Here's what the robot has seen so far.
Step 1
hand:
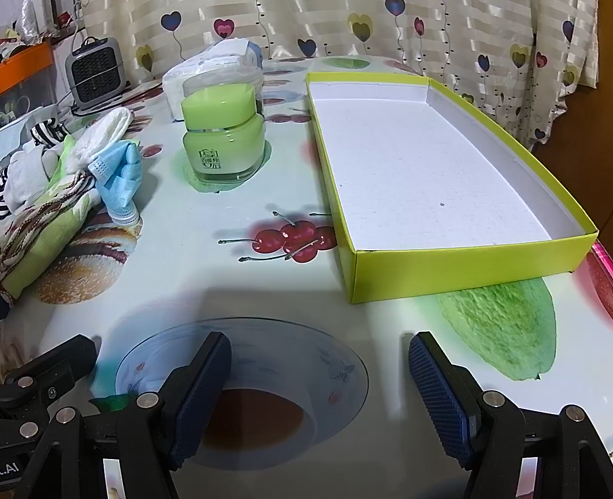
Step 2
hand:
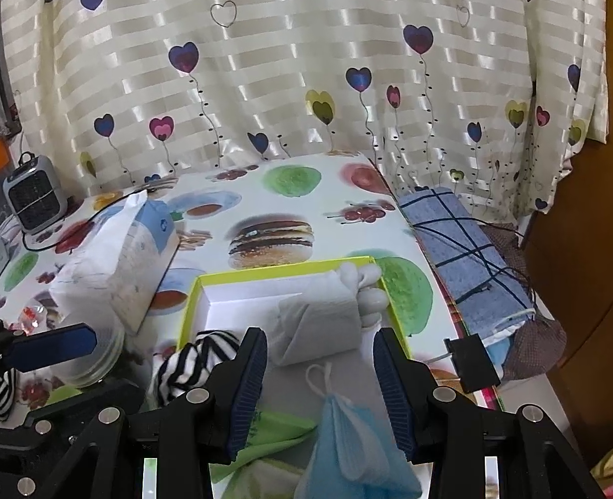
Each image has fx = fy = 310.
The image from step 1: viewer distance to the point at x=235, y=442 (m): 0.09
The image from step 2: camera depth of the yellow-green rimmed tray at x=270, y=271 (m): 0.25
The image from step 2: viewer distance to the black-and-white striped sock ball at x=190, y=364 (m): 0.16
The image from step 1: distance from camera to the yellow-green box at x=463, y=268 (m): 0.12
